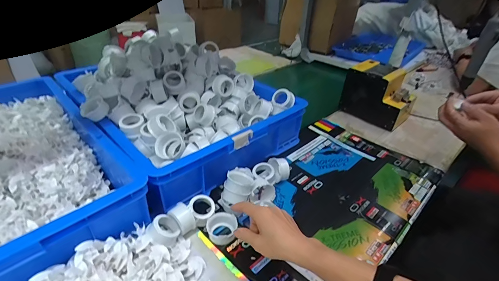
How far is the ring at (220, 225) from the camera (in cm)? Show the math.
Endpoints: (221, 212), (221, 245)
Real span ≈ 6.1 cm
Span in pixels = 245 - 212 = 33 px
Focal length ≈ 280 px
Depth = focal length * real span / span in pixels = 280 * 6.1 / 33 = 51.8 cm
